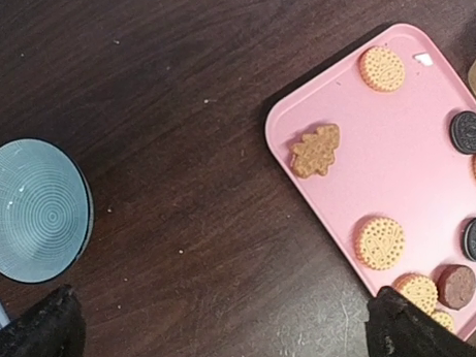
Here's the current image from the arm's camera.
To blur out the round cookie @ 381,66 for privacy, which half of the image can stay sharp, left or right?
left
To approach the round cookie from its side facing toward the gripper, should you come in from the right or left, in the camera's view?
left
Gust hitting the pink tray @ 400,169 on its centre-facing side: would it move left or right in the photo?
right
